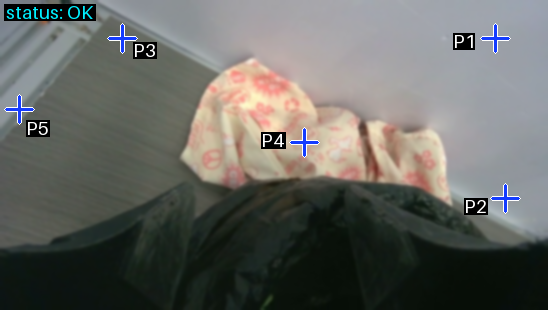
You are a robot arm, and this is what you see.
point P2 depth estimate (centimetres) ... 62.3
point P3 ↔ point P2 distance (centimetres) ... 82.0
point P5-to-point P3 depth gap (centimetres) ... 7.3
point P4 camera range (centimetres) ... 39.8
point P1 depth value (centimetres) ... 32.9
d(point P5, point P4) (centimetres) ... 35.5
